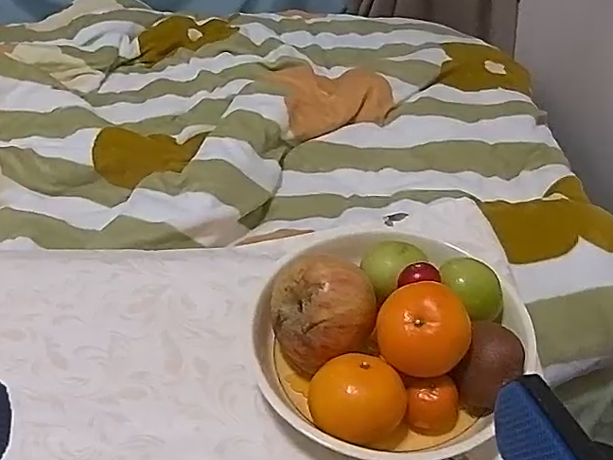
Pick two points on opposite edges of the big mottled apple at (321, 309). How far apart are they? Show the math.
Actual size ≈ 7.0 cm
Edge pixels: (273, 333), (371, 285)
Apparent size = √((371 - 273)² + (333 - 285)²) = 109 px
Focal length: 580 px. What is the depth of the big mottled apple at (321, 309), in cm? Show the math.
Distance from the camera = focal length × actual size / apparent size = 580 × 7.0 / 109 = 37.2 cm
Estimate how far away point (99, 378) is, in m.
0.391
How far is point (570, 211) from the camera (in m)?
0.626
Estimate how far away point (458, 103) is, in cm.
99.5
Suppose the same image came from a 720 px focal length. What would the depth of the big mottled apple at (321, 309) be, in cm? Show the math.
Distance from the camera = focal length × actual size / apparent size = 720 × 7.0 / 109 = 46.2 cm
